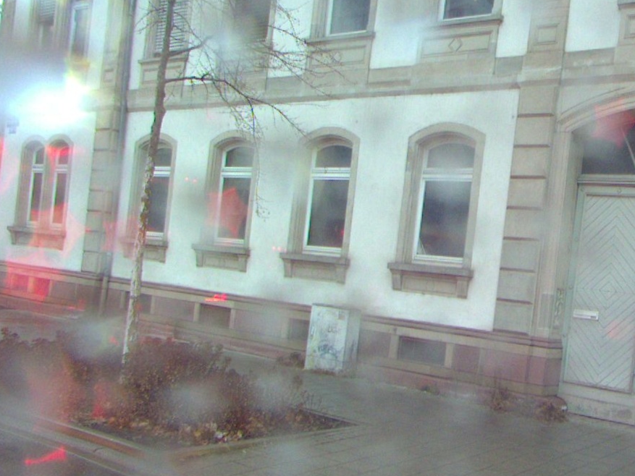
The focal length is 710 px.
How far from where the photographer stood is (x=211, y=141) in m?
14.7

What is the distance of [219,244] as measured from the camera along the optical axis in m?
14.5

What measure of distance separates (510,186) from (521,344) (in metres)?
2.19

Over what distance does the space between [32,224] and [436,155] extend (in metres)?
11.6

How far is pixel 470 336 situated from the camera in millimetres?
10140

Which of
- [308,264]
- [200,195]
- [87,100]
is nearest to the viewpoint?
[308,264]

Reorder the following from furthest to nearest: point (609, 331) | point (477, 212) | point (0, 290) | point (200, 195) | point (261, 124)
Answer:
point (0, 290), point (200, 195), point (261, 124), point (477, 212), point (609, 331)

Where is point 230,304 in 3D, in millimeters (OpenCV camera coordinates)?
(-1545, 1212, 13782)

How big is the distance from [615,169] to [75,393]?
23.4 ft

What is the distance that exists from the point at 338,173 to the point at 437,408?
4.70 meters

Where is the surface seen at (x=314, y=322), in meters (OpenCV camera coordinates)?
(-0.02, 1.31, 11.74)

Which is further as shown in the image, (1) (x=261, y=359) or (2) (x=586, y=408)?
(1) (x=261, y=359)

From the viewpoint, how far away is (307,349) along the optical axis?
12256mm

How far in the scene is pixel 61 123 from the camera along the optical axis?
18.1 m

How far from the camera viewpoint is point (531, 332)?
948 centimetres

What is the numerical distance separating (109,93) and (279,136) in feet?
16.5

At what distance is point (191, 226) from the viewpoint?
14857mm

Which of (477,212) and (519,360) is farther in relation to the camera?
(477,212)

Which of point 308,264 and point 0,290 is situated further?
point 0,290

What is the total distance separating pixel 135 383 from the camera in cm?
745

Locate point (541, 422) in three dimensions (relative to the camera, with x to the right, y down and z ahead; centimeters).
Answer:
(279, 222, 852)

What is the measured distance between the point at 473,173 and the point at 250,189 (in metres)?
5.07

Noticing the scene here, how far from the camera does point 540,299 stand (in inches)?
373
